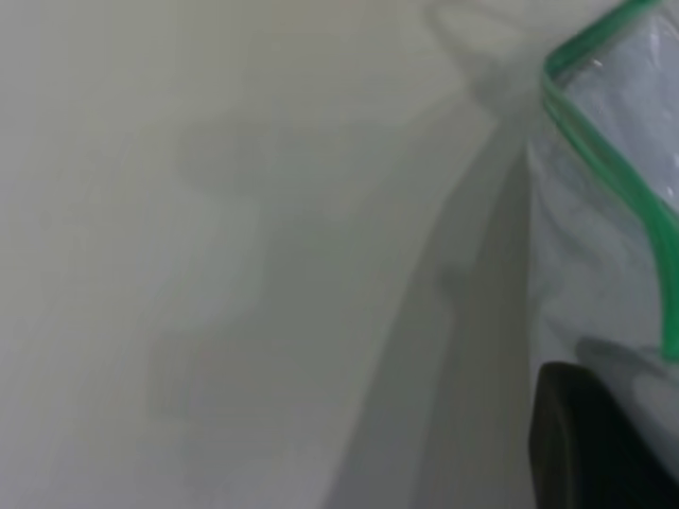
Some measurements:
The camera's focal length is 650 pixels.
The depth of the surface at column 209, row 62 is 299 mm.
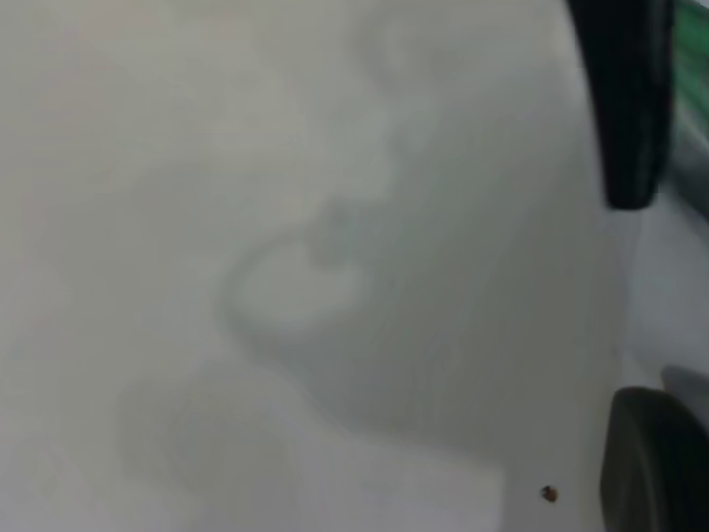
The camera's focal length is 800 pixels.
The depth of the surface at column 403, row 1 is 335 mm.
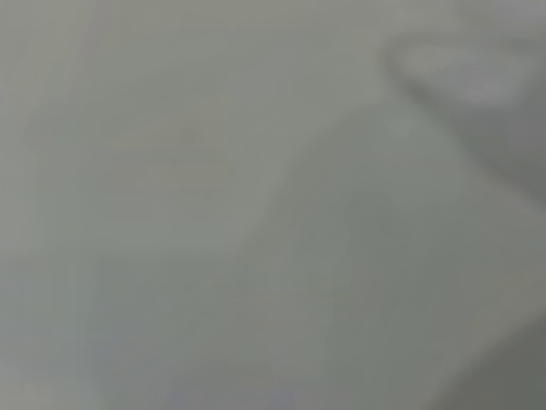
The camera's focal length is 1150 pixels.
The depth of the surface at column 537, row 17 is 382 mm.
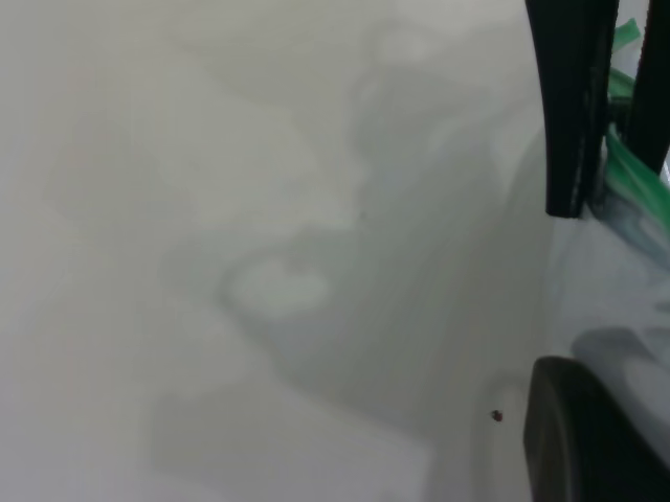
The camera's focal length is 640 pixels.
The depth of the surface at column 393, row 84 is 375 mm.
